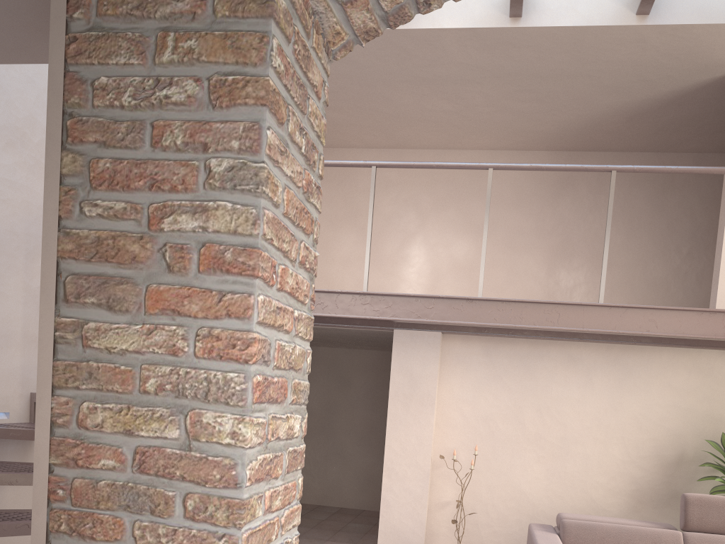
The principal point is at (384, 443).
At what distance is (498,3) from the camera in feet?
15.7

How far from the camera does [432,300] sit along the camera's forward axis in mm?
4810

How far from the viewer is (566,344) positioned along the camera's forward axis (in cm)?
535

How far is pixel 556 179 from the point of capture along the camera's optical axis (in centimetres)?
701

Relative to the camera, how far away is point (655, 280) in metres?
6.91

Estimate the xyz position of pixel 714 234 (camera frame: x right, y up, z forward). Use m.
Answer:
(3.49, 2.21, 6.78)

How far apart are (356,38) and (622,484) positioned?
4534mm

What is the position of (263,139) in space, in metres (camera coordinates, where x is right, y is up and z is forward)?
(-0.22, 0.56, 1.19)

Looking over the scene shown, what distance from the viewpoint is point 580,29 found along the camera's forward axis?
4.74m

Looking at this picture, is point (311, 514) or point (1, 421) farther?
point (311, 514)

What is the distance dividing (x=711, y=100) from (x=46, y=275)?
624cm

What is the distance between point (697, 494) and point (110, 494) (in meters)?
4.15

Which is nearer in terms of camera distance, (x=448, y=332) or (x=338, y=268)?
(x=448, y=332)

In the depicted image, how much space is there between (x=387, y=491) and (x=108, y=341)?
14.1ft

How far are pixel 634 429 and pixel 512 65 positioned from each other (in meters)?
3.17

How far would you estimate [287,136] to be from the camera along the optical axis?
1.31m

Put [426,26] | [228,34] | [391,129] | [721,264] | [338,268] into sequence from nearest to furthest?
[228,34] → [426,26] → [721,264] → [391,129] → [338,268]

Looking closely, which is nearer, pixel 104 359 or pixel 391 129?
pixel 104 359

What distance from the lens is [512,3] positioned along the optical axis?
460 centimetres

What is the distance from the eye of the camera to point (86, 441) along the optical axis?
128 cm

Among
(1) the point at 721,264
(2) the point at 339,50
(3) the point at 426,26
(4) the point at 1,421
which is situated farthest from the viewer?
(1) the point at 721,264

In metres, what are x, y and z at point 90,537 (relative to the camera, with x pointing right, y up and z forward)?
(-0.59, -0.19, 1.29)

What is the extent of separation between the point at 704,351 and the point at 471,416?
1931 millimetres
